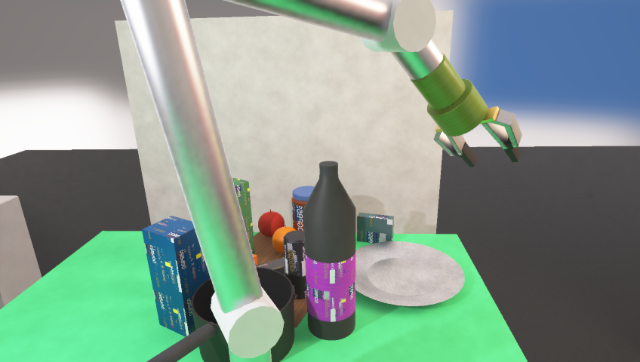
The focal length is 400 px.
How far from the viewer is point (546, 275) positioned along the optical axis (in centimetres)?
240.4

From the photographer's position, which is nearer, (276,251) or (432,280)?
(432,280)

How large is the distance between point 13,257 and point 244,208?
1.730 meters

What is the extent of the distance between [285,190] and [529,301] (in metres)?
1.613

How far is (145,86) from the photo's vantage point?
1.287 m

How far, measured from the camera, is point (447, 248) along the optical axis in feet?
3.288

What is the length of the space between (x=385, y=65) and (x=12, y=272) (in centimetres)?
203.7

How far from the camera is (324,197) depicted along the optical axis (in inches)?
24.95

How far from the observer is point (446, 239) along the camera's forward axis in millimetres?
1047

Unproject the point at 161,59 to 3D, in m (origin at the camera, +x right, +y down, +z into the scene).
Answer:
(-0.132, -0.102, 0.335)

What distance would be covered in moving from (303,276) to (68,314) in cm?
47.1

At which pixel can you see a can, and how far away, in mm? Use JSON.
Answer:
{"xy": [296, 262], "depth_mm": 783}

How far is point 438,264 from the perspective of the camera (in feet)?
2.996

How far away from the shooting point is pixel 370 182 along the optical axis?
52.79 inches

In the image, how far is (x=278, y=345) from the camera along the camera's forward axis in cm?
64.5

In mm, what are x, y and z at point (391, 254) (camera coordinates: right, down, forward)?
(172, 177, 966)

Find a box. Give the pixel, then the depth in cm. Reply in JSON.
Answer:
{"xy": [374, 228], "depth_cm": 102.0}

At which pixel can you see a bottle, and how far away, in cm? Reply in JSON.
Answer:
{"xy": [330, 256], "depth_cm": 64.9}

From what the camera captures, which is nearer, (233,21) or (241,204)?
(241,204)
